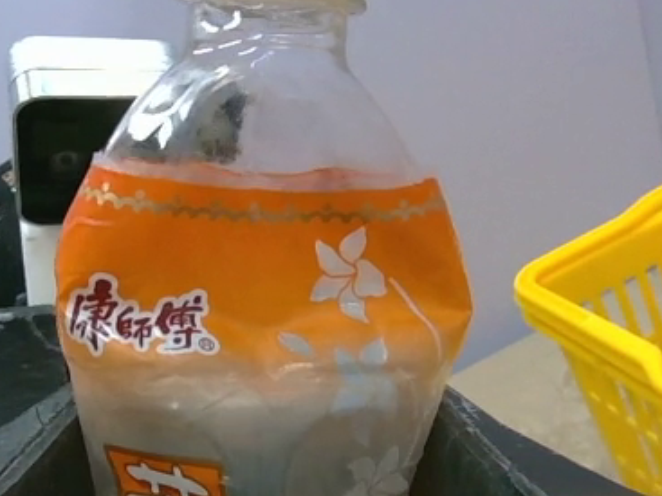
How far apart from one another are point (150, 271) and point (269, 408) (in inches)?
0.95

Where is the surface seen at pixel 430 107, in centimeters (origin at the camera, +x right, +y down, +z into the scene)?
(9.6, -13.7, 71.8)

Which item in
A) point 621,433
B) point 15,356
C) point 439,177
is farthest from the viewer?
point 439,177

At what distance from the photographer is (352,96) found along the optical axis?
0.109 metres

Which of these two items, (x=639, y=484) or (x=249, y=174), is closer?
(x=249, y=174)

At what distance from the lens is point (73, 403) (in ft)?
0.366

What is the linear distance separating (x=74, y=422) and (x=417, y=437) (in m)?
0.053

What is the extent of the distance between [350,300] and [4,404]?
8.7 centimetres

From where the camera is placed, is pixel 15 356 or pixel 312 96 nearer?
pixel 312 96

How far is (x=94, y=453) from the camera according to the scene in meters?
0.099

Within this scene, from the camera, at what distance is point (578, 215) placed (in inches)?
31.58

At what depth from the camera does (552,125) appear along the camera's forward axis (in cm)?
76.3

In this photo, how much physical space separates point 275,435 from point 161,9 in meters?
0.594

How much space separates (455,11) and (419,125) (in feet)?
0.359

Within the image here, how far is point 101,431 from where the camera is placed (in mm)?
96

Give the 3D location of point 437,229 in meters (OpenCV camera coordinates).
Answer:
(0.016, -0.003, 0.108)

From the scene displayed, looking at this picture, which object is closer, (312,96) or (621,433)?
(312,96)

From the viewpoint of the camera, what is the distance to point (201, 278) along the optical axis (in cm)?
9.3

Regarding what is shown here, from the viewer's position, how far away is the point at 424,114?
0.719 meters

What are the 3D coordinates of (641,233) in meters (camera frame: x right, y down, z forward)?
(0.179, -0.008, 0.430)

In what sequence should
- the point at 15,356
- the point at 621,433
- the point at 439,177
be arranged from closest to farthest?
the point at 15,356, the point at 621,433, the point at 439,177

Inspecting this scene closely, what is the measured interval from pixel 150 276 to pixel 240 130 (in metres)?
0.024

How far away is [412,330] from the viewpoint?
0.103 m
